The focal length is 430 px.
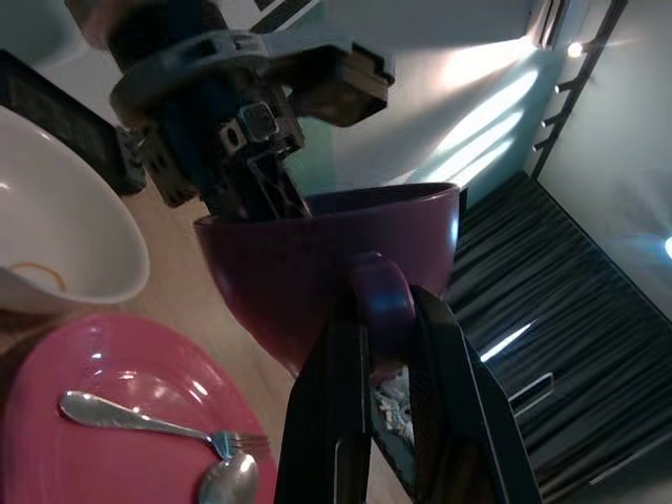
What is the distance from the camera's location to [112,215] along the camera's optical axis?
0.315 metres

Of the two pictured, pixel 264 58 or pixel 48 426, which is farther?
pixel 48 426

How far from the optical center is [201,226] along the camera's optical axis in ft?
0.407

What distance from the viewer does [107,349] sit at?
25.7 centimetres

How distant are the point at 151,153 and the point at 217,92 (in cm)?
3.4

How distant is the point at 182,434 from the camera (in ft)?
0.937

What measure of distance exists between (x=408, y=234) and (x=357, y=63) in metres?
0.082

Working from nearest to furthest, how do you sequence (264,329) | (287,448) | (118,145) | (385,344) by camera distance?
(287,448)
(385,344)
(264,329)
(118,145)

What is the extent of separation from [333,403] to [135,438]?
234 millimetres

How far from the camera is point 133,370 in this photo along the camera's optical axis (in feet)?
0.904

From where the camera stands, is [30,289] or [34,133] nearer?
[30,289]

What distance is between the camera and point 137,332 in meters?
0.287

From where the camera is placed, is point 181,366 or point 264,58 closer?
point 264,58

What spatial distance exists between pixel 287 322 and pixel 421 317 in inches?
1.78

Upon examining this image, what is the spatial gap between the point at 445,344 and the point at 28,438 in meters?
0.198

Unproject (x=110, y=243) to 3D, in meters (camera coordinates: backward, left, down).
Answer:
(-0.311, 0.162, -0.003)

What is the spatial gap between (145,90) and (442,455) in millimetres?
130

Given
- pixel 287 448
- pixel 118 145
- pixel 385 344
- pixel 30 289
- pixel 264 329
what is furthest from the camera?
pixel 118 145

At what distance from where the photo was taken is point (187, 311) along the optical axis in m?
0.438

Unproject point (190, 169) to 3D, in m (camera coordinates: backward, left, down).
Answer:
(-0.140, 0.047, -0.026)

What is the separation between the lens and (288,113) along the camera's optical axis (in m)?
0.156

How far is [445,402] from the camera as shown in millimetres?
67

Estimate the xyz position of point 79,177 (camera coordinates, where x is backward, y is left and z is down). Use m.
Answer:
(-0.300, 0.179, -0.049)
